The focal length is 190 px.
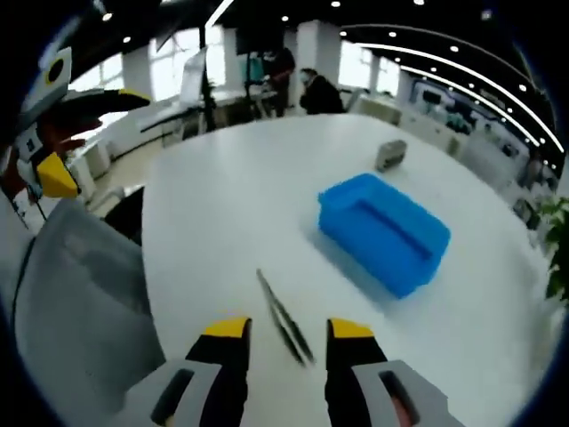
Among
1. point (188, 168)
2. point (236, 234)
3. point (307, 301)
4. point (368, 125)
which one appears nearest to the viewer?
point (307, 301)

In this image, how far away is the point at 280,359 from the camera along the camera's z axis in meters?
0.14

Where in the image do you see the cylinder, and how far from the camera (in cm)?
(391, 154), 36.3 cm

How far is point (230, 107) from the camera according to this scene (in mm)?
2051

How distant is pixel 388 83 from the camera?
11.910 ft

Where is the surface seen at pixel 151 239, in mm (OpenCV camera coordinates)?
(-213, 22, 241)

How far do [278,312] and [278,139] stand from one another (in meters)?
0.48

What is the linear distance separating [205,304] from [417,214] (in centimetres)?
29.8

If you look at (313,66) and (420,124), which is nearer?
(420,124)

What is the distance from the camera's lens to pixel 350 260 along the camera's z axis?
0.739ft

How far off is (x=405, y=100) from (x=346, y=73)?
2.20 m

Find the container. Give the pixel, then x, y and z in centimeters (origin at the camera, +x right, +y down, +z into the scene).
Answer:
(384, 231), at (14.5, 0.9, 25.6)

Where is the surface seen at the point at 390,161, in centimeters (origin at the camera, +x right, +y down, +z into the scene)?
(24.5, -15.2, 38.1)

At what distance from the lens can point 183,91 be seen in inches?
23.97

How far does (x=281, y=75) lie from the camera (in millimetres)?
1657

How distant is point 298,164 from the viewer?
0.40m

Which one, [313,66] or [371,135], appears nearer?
[371,135]

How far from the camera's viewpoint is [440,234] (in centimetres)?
19.9

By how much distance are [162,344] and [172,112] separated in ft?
2.59

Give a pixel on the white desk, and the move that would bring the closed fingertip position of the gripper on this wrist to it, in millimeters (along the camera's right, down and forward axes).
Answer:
[205,214], offset (-133, -79, 155)
